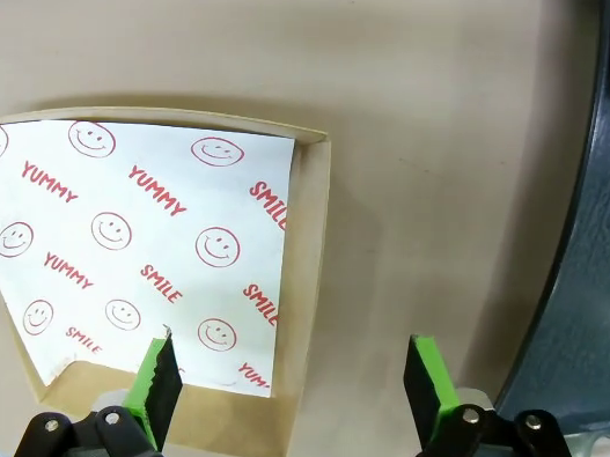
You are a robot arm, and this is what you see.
<question>From where the camera stands, is the spot at (581, 377) or the spot at (107, 76) closer? Answer in a sentence.</question>
<answer>In this photo, of the spot at (581, 377) and the spot at (107, 76), the one closer to the camera is the spot at (107, 76).</answer>
<question>What's the depth to the empty paper-lined box at (306, 245)? I need it in cm. Answer in a sentence.</question>
<answer>The empty paper-lined box at (306, 245) sits 16.0 centimeters from the camera.</answer>
<question>Between the spot at (581, 377) and the empty paper-lined box at (306, 245), how far is it? I need it in cm. Answer in a sentence.</question>
<answer>Going straight from the empty paper-lined box at (306, 245) to the spot at (581, 377) covers 15.9 centimeters.</answer>
<question>Looking at this photo, is the spot at (179, 264) farther from the camera than the spot at (76, 163)?</question>
<answer>Yep.</answer>
<question>what depth is the spot at (406, 223) at
I need it in cm. Answer in a sentence.</question>
<answer>In camera coordinates, the spot at (406, 223) has a depth of 15.6 centimeters.</answer>
